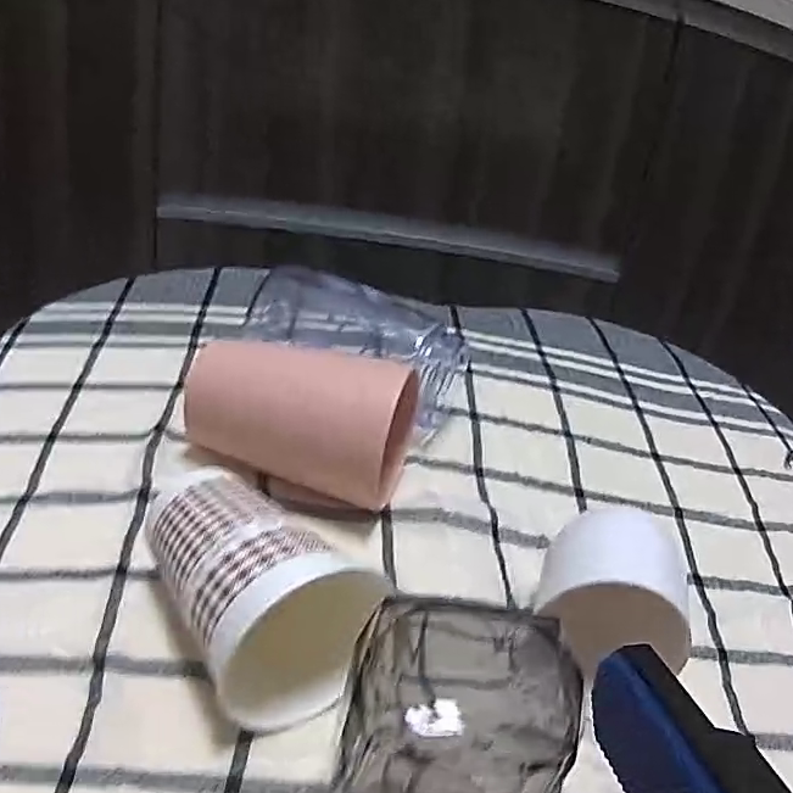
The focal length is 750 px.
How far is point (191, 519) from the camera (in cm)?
28.4
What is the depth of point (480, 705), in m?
0.175
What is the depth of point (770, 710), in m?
0.279
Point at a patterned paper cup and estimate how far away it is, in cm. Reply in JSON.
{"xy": [277, 613], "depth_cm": 23.6}
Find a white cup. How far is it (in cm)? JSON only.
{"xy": [615, 574], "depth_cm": 25.7}
